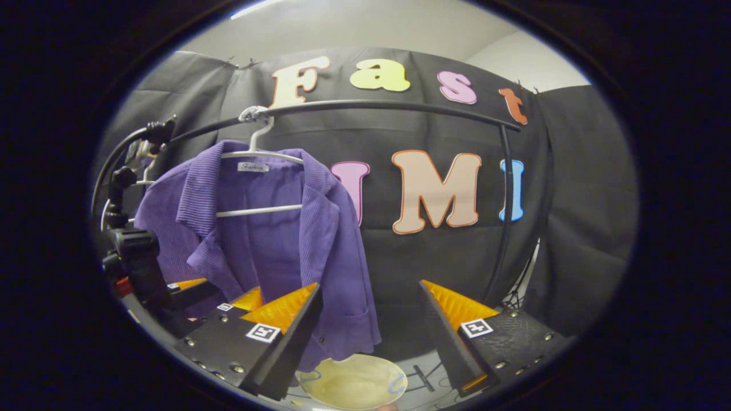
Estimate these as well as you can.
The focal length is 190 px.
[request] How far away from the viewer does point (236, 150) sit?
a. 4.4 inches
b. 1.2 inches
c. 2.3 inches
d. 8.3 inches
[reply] d.
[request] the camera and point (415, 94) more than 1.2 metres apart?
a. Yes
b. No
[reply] b.
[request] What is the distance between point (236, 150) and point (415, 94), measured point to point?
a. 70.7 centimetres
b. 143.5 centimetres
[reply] a.
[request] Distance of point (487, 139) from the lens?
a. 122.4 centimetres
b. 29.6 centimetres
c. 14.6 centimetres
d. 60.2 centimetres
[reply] d.
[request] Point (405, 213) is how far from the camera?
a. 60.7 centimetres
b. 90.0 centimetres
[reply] a.
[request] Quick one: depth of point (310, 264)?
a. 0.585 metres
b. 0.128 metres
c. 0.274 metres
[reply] c.
